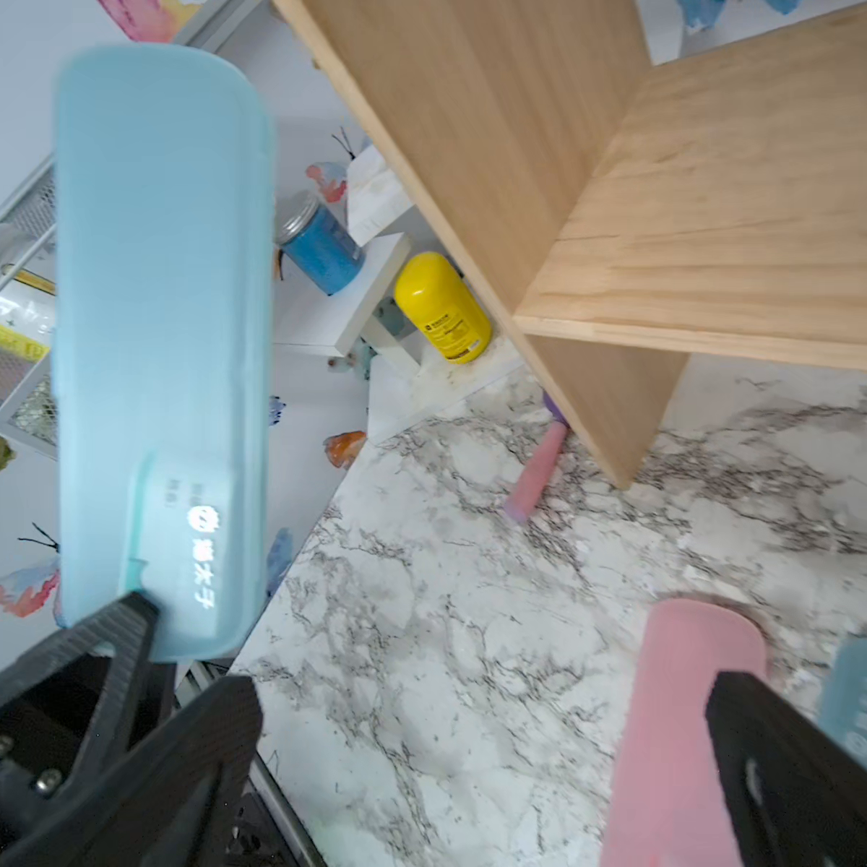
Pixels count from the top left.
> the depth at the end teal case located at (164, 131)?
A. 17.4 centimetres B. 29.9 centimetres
A
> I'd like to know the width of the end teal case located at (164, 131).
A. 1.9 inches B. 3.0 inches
B
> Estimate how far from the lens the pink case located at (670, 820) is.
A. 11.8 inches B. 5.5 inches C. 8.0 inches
A
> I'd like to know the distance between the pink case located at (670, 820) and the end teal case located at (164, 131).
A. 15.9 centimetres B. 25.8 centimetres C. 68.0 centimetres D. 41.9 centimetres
D
